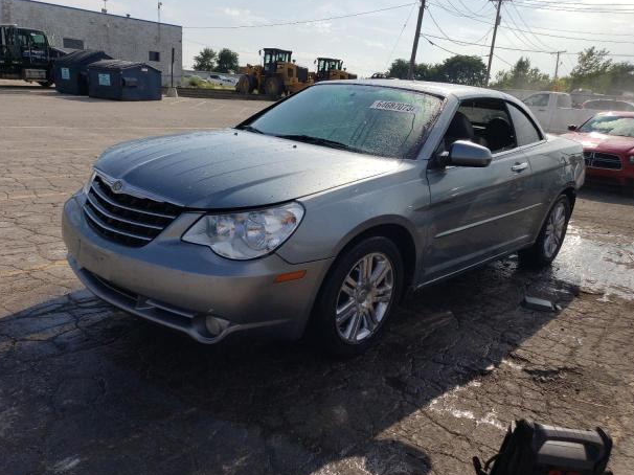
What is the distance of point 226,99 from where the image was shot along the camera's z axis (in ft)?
101

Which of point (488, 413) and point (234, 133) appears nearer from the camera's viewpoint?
point (488, 413)

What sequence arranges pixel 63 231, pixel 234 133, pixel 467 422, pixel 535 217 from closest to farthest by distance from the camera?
pixel 467 422 → pixel 63 231 → pixel 234 133 → pixel 535 217

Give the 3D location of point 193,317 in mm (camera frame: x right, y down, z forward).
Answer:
(-601, 388, 2682)

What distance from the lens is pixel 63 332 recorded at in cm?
336

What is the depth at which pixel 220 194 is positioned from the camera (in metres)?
2.76

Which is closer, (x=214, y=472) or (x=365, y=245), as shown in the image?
(x=214, y=472)

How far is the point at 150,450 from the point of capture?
2.39 metres

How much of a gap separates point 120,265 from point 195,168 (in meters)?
0.66

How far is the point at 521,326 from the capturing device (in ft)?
13.3

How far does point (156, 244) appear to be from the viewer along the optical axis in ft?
8.89

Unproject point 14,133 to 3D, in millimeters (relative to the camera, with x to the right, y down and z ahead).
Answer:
(-6157, -2116, 11231)

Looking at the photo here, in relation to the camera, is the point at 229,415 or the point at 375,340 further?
the point at 375,340

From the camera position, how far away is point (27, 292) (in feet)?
12.6

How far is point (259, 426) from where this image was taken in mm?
2624

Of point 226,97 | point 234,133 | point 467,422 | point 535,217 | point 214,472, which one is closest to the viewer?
point 214,472

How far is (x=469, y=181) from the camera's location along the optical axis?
3.81m

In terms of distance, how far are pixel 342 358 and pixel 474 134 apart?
2120mm

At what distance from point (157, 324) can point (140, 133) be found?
11.2 m

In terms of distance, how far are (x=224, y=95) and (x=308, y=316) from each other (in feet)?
103

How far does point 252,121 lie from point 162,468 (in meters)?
2.92

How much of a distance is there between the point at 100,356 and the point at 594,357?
3.09 m

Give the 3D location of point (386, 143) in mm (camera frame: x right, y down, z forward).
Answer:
(457, -615, 3635)
